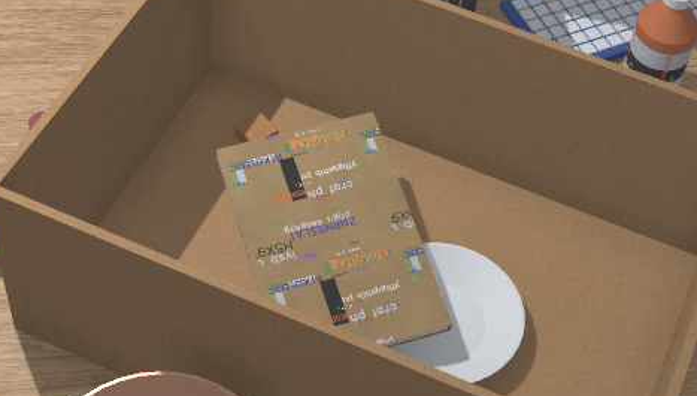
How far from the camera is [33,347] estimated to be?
1.35m

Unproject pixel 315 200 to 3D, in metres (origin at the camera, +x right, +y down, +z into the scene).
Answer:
(-0.033, 0.003, 1.386)

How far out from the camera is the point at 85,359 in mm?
1341

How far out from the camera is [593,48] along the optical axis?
5.315ft

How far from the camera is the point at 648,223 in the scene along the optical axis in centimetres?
145.6

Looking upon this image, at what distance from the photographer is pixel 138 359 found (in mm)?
1294

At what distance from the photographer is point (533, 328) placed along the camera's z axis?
1.39 meters

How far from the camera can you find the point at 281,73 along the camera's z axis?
1534 millimetres

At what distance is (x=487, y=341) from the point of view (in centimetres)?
137.1

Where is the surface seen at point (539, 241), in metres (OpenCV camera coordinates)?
(0.202, 0.046, 1.459)

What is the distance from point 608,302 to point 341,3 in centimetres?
41.1
